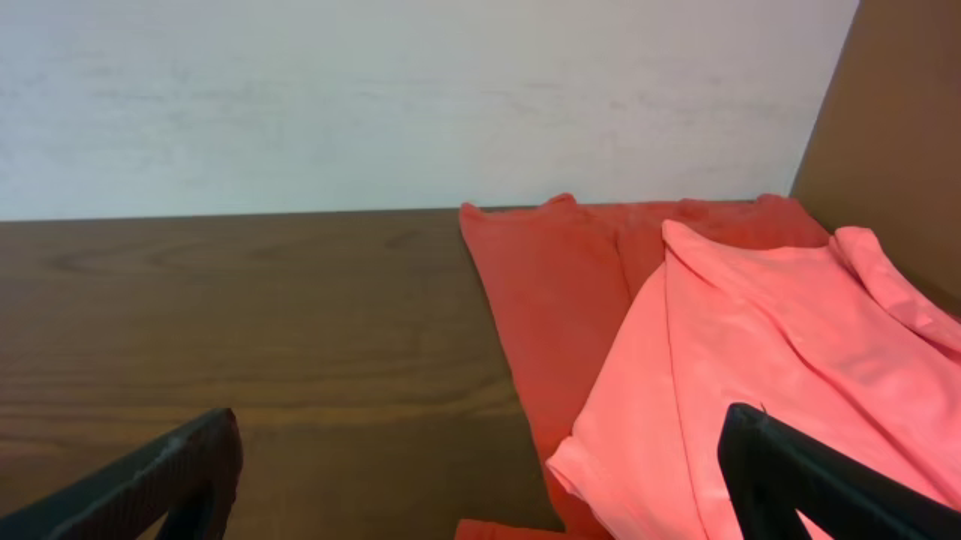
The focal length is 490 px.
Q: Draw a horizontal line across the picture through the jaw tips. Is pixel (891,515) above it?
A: no
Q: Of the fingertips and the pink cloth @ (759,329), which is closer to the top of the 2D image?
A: the pink cloth @ (759,329)
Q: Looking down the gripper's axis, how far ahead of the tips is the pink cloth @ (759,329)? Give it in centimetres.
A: about 26.6 centimetres
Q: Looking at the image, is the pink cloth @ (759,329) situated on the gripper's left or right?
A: right
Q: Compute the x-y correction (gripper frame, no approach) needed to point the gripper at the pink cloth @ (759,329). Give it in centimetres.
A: 22.7 centimetres right, 13.7 centimetres down
